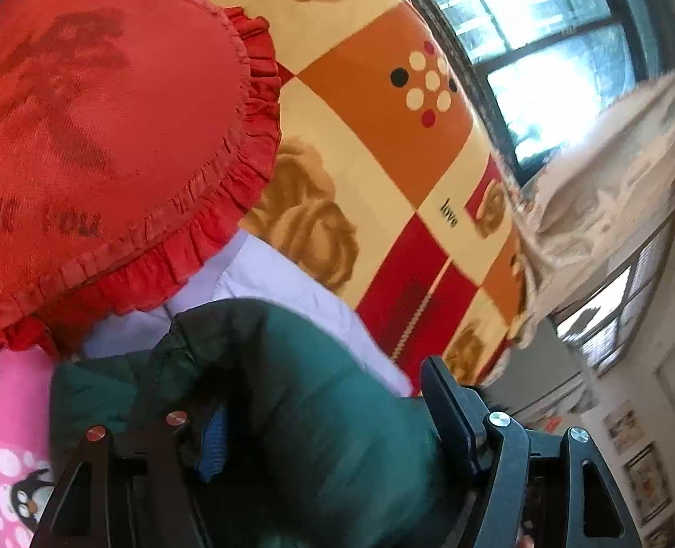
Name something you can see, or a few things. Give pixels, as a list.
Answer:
- dark green padded quilted jacket [321,436]
- red heart-shaped frilled cushion [99,132]

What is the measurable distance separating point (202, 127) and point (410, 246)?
336 millimetres

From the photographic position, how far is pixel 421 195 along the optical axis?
1.389ft

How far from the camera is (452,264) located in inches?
20.05

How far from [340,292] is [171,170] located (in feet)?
0.846

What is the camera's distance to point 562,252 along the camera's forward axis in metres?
0.712

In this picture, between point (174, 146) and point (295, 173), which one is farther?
point (295, 173)

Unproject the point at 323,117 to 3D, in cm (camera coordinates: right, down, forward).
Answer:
(-1.6, -18.5, 31.6)

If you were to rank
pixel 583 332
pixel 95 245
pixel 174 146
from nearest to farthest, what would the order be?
pixel 95 245 < pixel 174 146 < pixel 583 332

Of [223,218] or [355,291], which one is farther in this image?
[355,291]

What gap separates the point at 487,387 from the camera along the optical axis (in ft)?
3.605

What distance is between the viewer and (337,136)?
0.331 m

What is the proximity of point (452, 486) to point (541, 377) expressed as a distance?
1.348m

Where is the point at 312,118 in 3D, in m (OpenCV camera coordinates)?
(-0.029, -0.181, 0.311)

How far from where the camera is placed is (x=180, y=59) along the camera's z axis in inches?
6.25

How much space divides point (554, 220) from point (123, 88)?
1094 mm

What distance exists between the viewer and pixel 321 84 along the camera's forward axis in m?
0.300

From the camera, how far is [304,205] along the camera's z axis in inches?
13.12
